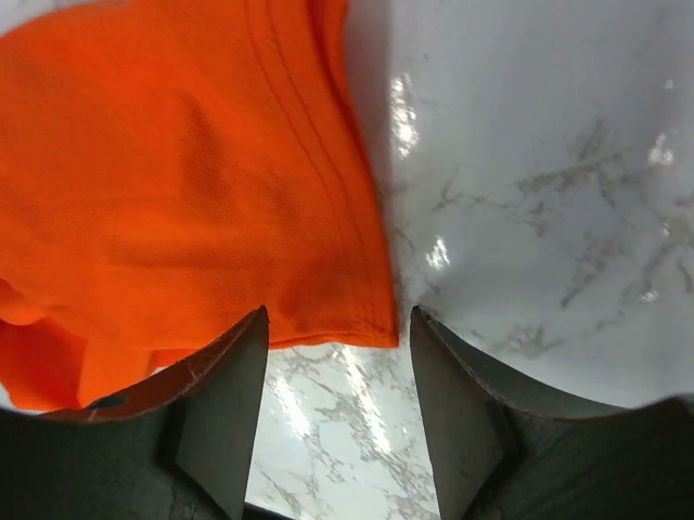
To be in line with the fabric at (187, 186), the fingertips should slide 0.05 m to the left.
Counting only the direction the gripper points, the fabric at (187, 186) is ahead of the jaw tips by 0.04 m.
